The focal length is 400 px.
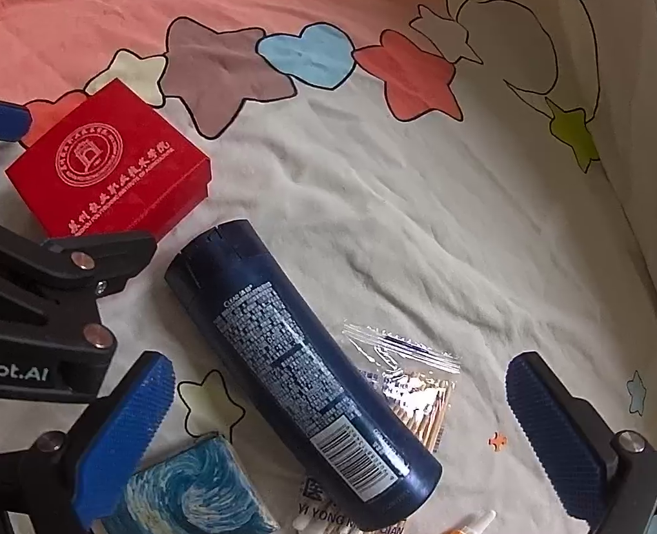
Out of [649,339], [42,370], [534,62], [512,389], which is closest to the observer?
[42,370]

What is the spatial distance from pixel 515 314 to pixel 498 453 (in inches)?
3.07

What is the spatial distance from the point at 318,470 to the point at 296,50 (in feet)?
0.741

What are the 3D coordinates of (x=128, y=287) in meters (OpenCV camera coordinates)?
(-0.088, 0.010, 0.159)

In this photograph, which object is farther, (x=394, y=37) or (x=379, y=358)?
(x=394, y=37)

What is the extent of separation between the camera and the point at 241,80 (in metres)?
0.203

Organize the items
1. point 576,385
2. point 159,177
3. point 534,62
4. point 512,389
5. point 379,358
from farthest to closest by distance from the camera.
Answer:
point 534,62, point 576,385, point 379,358, point 159,177, point 512,389

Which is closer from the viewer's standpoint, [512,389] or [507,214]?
[512,389]

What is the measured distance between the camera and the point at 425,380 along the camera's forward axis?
0.181 meters

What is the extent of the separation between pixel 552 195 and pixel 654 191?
0.086 metres

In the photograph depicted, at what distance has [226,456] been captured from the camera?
0.441 feet

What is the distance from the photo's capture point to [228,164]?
7.37 inches

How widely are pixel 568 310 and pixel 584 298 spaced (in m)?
0.020

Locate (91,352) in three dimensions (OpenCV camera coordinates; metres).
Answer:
(-0.049, 0.018, 0.070)

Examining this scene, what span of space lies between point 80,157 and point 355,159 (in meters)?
0.137

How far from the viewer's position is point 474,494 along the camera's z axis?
0.171 m

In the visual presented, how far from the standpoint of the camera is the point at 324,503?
0.473ft

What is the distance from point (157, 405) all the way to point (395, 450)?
0.274ft

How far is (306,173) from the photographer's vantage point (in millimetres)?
196

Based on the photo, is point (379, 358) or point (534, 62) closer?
point (379, 358)

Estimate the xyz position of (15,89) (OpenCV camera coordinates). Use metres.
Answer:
(-0.191, -0.103, 0.165)

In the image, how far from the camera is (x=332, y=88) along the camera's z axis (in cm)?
21.6

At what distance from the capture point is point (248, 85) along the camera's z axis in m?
0.203
